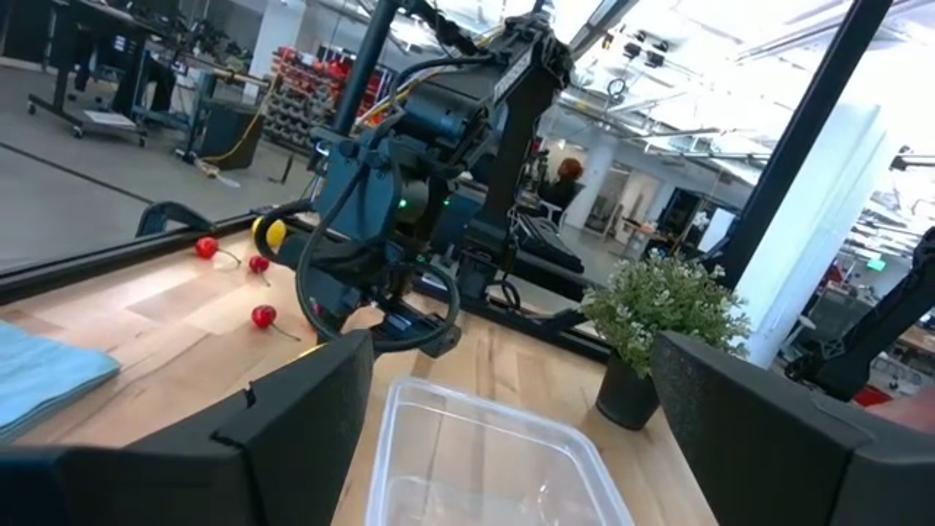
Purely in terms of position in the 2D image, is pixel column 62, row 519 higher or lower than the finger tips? lower
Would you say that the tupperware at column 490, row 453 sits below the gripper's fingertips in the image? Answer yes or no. yes
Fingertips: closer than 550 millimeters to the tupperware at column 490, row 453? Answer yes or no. yes
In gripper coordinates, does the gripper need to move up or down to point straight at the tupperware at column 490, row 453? down
